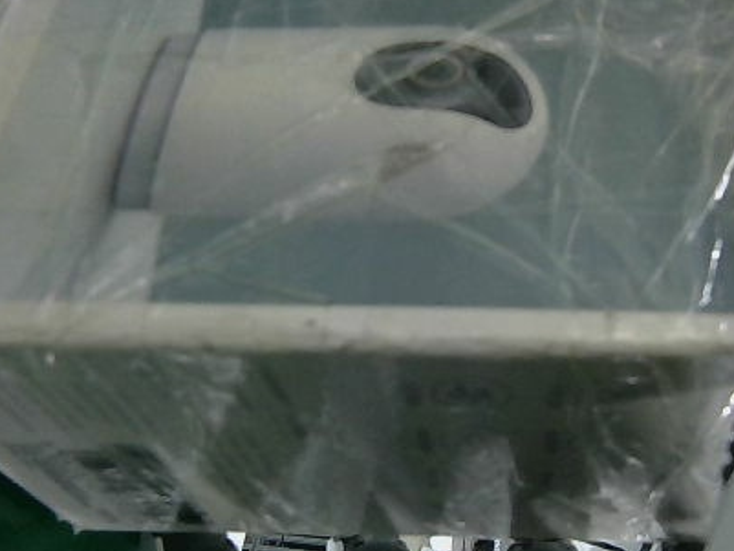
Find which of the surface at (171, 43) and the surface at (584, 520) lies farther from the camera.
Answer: The surface at (584, 520) is further away.
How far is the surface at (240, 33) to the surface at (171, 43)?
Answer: roughly 0.9 centimeters
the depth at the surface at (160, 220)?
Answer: It's 9.9 centimeters away.
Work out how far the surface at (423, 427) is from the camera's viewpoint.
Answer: That's 10.6 centimeters.
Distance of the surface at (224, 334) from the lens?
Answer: Looks like 9.2 centimeters.
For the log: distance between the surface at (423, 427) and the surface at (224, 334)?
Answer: roughly 2.9 centimeters
